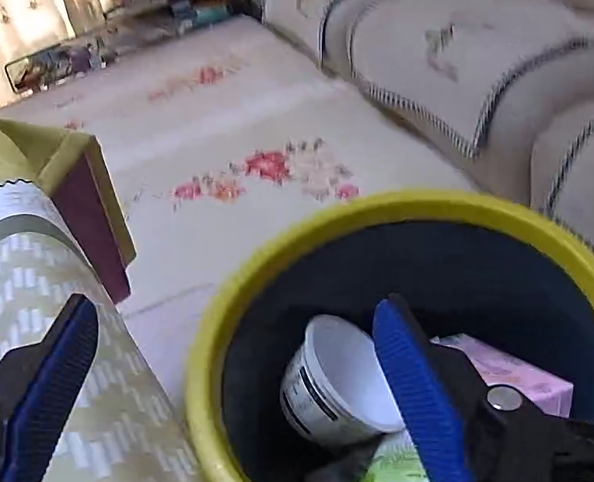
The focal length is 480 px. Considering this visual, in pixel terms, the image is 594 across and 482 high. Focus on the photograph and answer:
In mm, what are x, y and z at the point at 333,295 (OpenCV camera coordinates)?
(24, 36, 319)

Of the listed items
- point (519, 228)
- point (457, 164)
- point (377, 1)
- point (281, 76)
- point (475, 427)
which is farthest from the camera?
point (281, 76)

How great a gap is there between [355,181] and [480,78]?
1.245ft

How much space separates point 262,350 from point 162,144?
3.999ft

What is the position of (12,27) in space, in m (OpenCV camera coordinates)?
(-1.604, -1.194, 2.173)

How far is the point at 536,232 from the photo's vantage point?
0.861ft

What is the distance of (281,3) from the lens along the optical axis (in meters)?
1.635

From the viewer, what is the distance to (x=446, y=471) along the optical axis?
7.2 centimetres

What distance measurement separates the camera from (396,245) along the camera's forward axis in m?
0.313

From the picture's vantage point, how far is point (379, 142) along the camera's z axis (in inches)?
47.12

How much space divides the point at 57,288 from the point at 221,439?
121 mm

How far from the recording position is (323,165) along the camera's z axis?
1165 millimetres

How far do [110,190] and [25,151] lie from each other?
155 millimetres

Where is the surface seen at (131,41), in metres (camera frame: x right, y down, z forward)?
(-0.819, -0.996, 2.149)

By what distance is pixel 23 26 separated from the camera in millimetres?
2211

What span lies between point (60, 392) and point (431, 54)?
3.424 feet

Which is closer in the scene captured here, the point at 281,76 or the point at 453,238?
the point at 453,238

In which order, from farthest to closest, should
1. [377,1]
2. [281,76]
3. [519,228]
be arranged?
[281,76], [377,1], [519,228]

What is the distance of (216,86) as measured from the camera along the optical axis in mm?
1631

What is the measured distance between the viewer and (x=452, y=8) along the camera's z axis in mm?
1043

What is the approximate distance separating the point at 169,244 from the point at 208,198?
16.8 centimetres

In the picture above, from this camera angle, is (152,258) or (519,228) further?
(152,258)

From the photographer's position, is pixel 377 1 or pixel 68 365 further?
pixel 377 1
